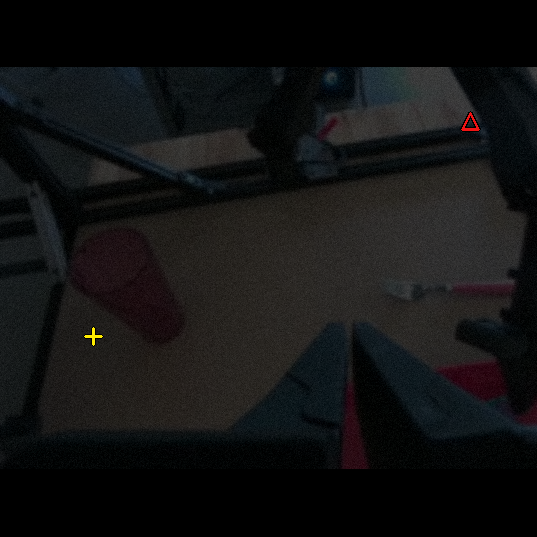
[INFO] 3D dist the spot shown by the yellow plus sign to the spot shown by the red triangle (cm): 71.2
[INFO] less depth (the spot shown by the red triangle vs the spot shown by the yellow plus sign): spot shown by the yellow plus sign
